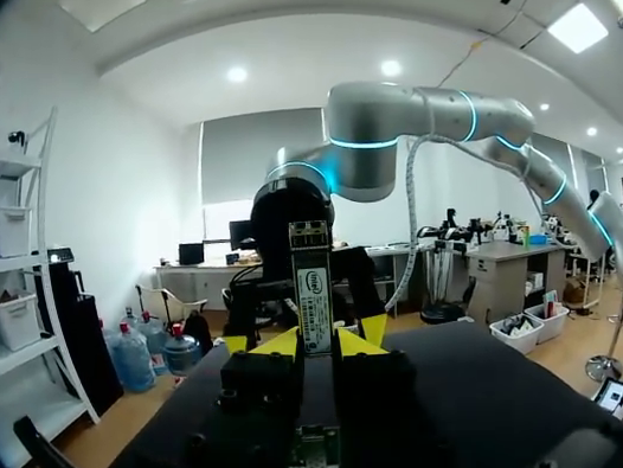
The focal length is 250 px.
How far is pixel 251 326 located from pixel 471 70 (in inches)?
109.14

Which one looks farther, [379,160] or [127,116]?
[127,116]

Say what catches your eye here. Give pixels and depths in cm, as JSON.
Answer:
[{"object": "optical module", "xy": [309, 289], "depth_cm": 9.7}]

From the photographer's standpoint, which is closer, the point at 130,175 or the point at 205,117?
the point at 130,175

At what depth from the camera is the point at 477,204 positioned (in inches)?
105.32

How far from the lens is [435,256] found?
7.606ft

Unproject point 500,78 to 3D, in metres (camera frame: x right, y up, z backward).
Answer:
(1.968, 1.641, -1.657)

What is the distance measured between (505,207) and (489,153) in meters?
2.921

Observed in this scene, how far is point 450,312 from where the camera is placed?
56.75 inches

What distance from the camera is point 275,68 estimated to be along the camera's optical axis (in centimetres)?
193.4

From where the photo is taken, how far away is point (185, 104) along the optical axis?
2.345 meters

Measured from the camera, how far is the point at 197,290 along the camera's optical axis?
9.928 feet

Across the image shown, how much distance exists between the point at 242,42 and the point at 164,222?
2104 millimetres

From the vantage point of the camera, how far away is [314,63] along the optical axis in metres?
1.900

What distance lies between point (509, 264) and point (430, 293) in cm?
101.8

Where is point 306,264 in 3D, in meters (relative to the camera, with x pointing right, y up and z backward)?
(-0.002, -0.012, -0.097)

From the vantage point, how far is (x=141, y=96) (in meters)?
1.857

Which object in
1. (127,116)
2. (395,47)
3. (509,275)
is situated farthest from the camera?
(127,116)
